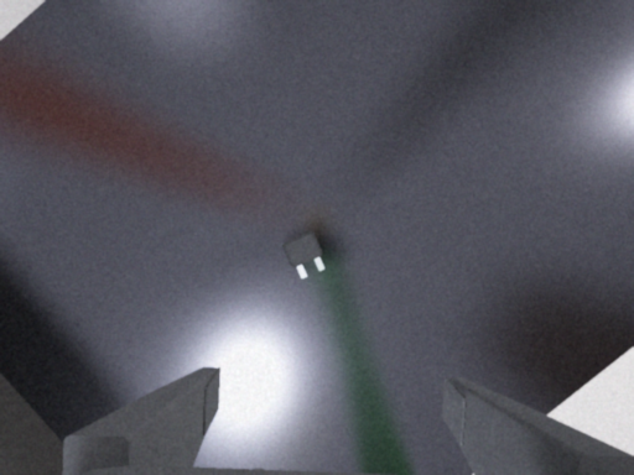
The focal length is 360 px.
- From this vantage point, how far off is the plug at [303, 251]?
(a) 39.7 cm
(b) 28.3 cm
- (a)
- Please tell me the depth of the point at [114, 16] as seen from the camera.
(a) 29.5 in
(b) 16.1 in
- (b)
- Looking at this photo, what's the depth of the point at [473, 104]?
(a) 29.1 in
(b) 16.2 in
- (b)
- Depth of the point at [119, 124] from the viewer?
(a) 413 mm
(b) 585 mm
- (a)
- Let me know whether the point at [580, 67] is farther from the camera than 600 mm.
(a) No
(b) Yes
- (a)
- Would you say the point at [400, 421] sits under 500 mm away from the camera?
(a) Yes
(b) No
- (a)
